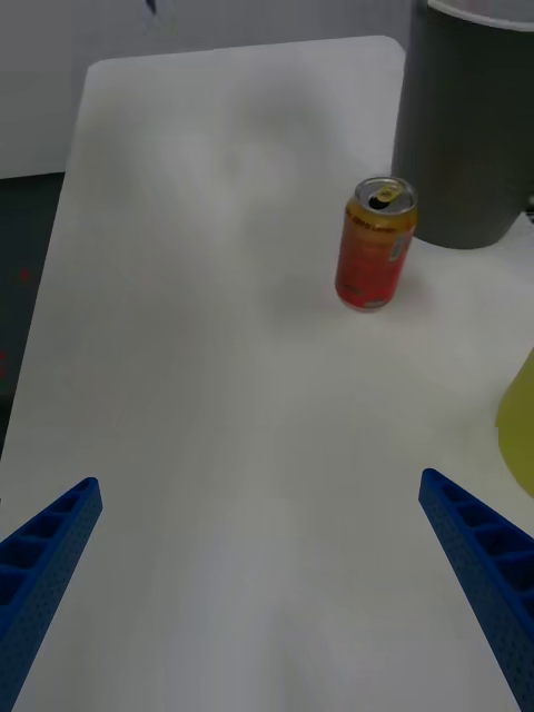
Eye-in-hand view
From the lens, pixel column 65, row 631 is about 0.298 m away.
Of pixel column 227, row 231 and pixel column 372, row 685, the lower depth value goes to pixel column 372, row 685.
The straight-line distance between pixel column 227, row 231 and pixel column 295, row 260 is 0.097 m.
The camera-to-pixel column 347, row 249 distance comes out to 0.413 m.
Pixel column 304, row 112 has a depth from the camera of 0.726 m.
